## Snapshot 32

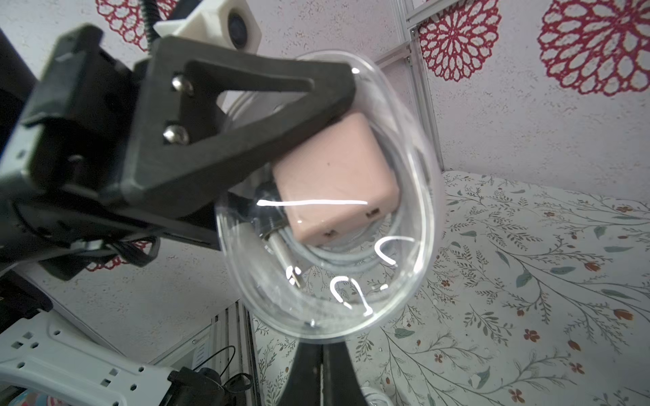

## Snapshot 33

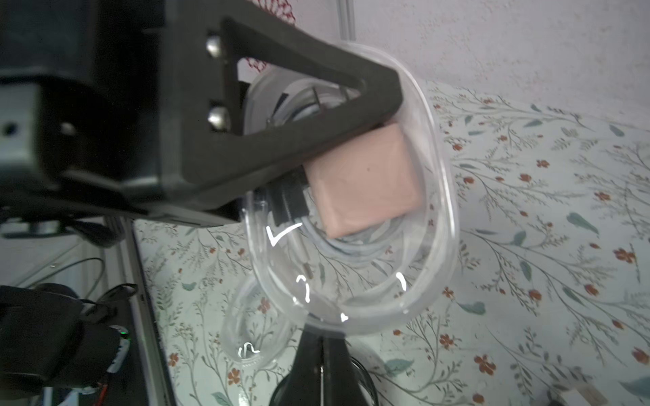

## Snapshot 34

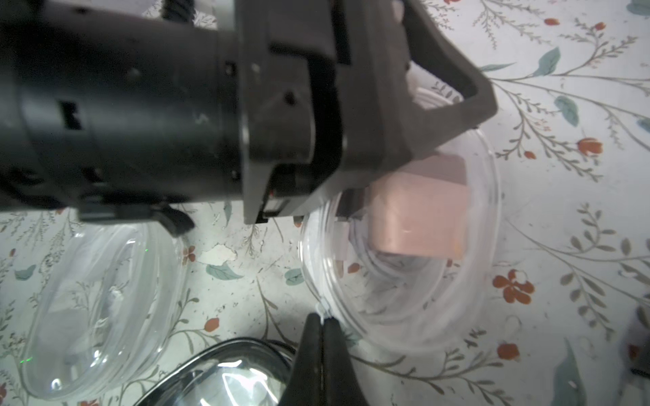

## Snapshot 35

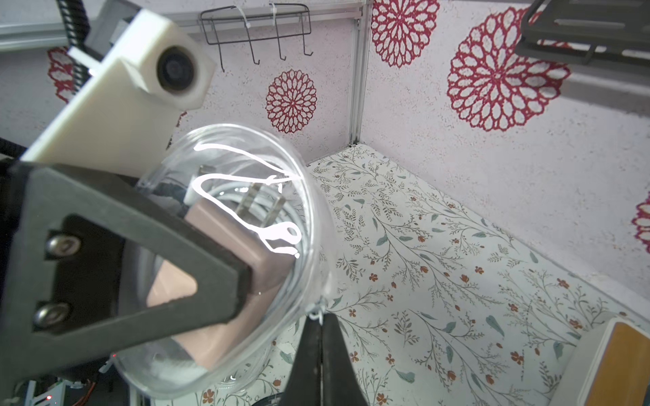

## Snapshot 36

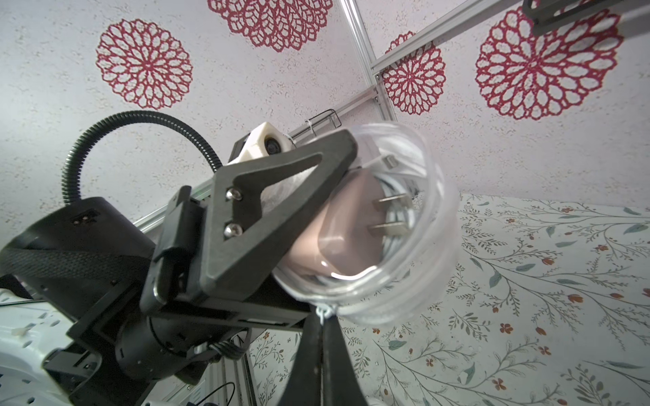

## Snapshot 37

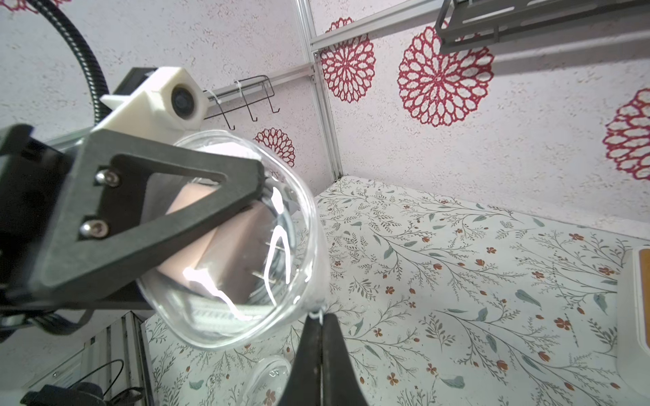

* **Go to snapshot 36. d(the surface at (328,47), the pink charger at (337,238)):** 726 mm
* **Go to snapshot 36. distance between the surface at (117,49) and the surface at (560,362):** 892 mm
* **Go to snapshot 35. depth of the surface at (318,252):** 93 mm
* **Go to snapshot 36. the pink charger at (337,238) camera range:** 88 mm
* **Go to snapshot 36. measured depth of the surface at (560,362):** 287 mm
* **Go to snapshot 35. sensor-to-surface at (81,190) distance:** 76 mm
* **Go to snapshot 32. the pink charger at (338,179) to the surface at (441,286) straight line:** 435 mm
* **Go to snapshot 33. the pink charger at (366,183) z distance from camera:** 78 mm
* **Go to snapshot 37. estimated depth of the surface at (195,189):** 107 mm
